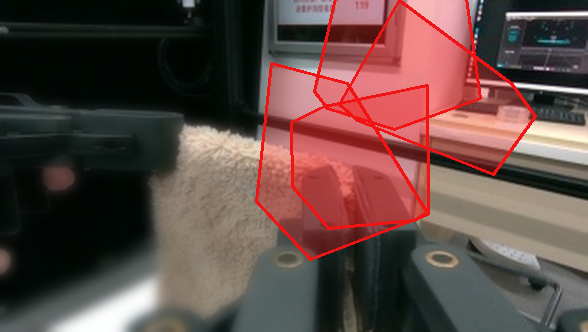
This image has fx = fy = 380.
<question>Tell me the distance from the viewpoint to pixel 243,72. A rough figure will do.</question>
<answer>I'd estimate 1.6 metres.</answer>
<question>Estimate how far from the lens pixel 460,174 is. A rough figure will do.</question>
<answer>Looks like 1.3 metres.</answer>
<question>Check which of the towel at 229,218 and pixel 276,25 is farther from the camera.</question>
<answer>That would be pixel 276,25.</answer>
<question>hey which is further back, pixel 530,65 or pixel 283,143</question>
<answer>Pixel 283,143, it's more distant.</answer>
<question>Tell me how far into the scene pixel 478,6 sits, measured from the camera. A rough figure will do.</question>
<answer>Around 1.5 metres.</answer>
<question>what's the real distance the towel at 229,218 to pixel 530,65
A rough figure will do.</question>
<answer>About 1.6 metres.</answer>
